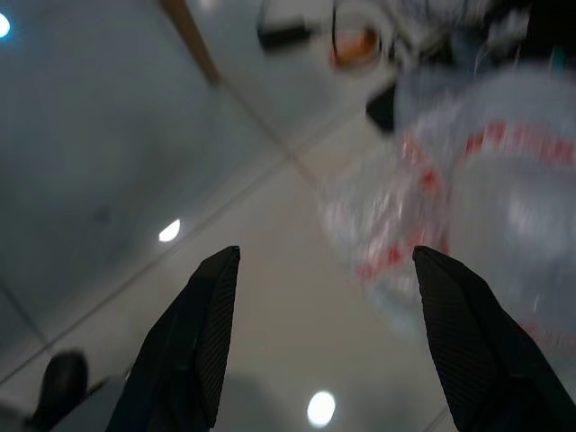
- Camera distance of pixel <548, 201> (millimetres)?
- approximately 457 millimetres
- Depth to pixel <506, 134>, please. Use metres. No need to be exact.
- approximately 0.56 metres
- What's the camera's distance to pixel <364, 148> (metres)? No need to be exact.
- approximately 0.80 metres
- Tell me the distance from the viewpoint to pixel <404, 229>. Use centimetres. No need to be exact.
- approximately 71 centimetres
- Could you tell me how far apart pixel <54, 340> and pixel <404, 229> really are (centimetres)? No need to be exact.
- approximately 68 centimetres
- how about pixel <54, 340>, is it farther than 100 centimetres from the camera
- no
